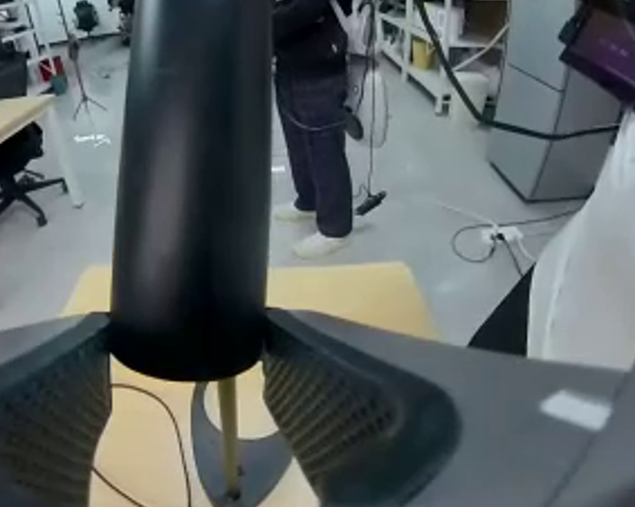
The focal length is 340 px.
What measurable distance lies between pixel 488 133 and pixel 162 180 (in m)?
3.090

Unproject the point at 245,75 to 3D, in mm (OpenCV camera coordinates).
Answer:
(-20, -56, 96)

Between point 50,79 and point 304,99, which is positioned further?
point 50,79

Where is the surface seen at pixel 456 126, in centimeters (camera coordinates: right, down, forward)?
(117.8, -94.9, 275.2)

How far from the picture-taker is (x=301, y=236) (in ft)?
5.839

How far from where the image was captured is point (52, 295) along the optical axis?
1.298 m

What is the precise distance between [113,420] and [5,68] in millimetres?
2108

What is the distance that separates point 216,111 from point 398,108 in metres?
3.230

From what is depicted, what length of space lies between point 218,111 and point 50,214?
2228 millimetres

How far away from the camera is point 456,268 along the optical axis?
1.667m

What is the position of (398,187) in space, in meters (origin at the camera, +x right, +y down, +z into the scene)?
(0.485, -0.372, 2.093)

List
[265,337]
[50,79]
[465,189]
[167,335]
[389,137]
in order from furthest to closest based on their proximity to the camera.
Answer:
1. [50,79]
2. [389,137]
3. [465,189]
4. [265,337]
5. [167,335]

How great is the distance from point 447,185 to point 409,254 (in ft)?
2.257

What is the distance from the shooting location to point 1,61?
1.172 m

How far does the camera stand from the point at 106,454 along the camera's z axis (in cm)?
36.6

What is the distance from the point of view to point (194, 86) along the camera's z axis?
0.088m

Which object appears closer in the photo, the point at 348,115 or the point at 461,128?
the point at 348,115

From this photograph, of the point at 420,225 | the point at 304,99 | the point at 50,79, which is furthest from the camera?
the point at 50,79

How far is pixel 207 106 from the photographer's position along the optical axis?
0.301ft

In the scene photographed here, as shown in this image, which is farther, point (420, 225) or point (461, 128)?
point (461, 128)

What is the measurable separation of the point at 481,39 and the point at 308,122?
2469 mm

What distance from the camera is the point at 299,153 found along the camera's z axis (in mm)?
1523

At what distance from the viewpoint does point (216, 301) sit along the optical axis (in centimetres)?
11.1
